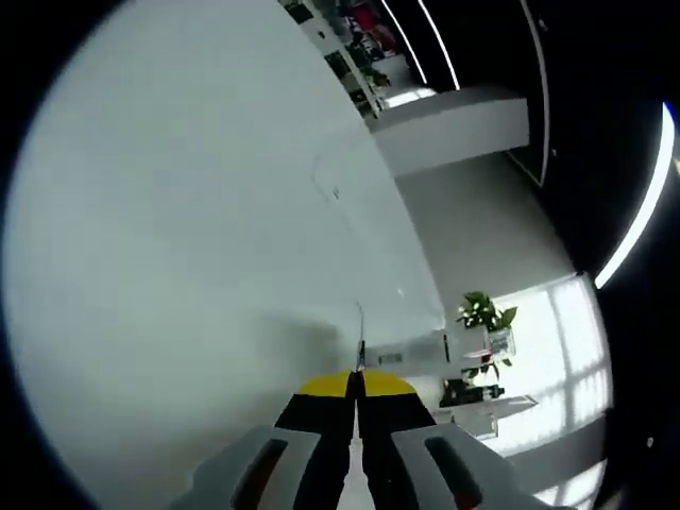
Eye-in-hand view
From where the picture was taken, the spot at pixel column 264, row 392 is about 4.0 in away.
By my estimate, the spot at pixel column 168, row 327 is 2.6 in from the camera.
From the lens, the spot at pixel column 346, row 148 is about 14.8 in away.
The range from the camera to the spot at pixel column 510, row 245 is 85.7 in.
